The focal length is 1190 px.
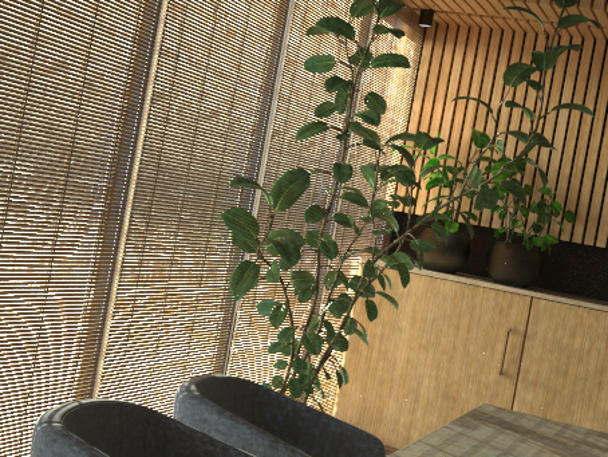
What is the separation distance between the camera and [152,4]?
4827 millimetres

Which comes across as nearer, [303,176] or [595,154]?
[303,176]

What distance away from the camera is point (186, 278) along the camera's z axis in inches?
223

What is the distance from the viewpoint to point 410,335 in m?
8.34

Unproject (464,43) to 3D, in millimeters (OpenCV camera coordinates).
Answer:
(1162, -1360, 8900)

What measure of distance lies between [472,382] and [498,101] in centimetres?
206

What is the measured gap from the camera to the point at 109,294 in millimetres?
4922

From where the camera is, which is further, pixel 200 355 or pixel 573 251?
pixel 573 251

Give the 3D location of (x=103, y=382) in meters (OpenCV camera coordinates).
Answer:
(-0.85, 0.66, 5.03)

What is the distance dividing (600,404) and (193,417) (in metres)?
4.69

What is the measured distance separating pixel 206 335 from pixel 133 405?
2.87 m

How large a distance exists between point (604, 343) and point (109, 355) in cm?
400

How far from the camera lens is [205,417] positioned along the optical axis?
3832mm

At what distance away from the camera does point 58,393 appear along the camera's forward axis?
4666mm

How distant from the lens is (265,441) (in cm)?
374

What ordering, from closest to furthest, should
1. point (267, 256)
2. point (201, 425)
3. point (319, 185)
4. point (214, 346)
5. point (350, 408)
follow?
point (201, 425) → point (214, 346) → point (267, 256) → point (319, 185) → point (350, 408)

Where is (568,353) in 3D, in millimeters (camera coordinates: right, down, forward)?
(1694, 802, 8011)

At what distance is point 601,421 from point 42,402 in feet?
14.7

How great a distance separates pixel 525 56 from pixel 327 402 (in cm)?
285

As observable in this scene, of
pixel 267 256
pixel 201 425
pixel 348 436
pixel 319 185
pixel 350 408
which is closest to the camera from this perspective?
pixel 201 425

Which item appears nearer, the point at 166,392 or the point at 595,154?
the point at 166,392

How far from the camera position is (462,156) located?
29.1ft

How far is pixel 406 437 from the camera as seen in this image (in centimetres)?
832
